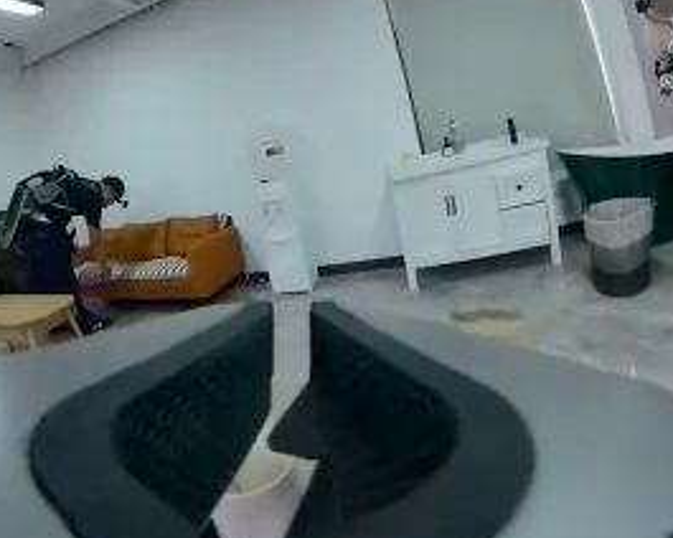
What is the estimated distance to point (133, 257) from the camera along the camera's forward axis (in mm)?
3319

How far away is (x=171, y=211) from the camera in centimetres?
337.9

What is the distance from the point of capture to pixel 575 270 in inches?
90.10

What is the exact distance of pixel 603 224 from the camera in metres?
1.811

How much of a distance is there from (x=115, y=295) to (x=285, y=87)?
7.585 ft

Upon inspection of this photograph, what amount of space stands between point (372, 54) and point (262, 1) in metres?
1.062

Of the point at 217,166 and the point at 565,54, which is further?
the point at 217,166

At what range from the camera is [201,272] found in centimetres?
287.5

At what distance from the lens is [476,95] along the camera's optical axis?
2642mm

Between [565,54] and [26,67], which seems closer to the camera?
[565,54]

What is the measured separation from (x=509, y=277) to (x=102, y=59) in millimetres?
4064

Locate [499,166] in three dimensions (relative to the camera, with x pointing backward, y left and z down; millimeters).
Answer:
(-2272, -1019, -579)

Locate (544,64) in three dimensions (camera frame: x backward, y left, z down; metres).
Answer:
(-2.473, -1.643, -1.405)

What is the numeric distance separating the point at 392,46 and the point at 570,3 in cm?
147.4

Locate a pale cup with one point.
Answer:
(250,511)

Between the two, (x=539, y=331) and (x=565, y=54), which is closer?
(x=539, y=331)

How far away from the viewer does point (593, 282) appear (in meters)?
2.089

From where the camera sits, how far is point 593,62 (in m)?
2.401
